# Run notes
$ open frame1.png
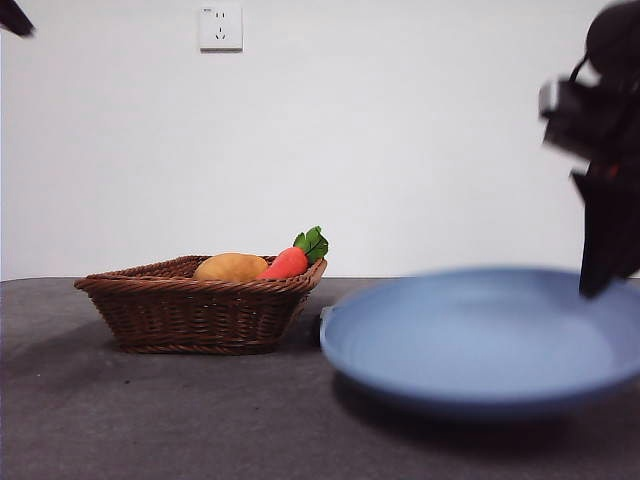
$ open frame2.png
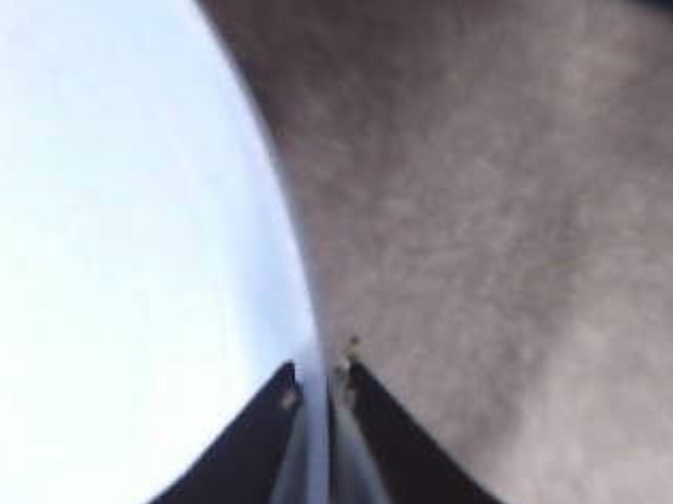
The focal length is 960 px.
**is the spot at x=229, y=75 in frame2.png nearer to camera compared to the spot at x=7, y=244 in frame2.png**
yes

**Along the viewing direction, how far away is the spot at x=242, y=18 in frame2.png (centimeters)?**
18.7 cm

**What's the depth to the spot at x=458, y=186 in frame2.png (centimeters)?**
18.1 cm

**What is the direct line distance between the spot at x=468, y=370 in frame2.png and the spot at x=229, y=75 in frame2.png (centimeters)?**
7.8 cm

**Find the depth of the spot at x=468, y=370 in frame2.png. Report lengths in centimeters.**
18.6 cm

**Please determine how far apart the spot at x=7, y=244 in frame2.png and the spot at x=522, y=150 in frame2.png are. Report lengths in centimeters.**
9.5 cm

